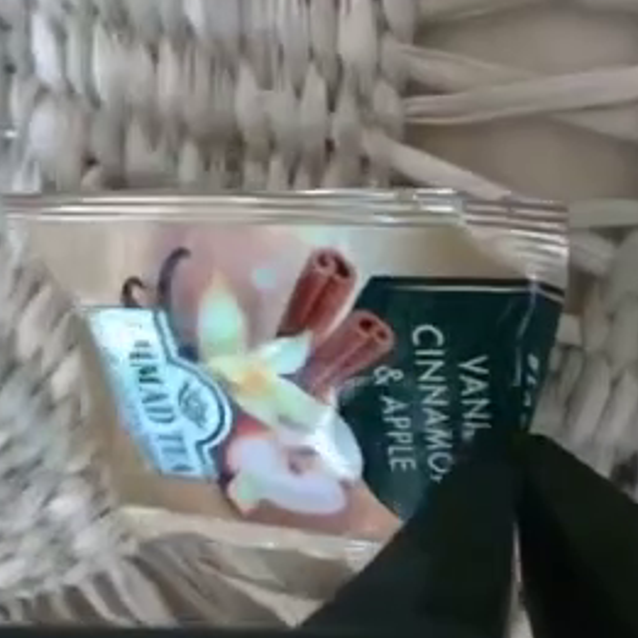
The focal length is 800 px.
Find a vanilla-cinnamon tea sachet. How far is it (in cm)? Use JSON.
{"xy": [321, 326], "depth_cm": 10.9}
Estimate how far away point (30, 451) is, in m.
0.14
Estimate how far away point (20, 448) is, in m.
0.14
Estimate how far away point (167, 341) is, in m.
0.12
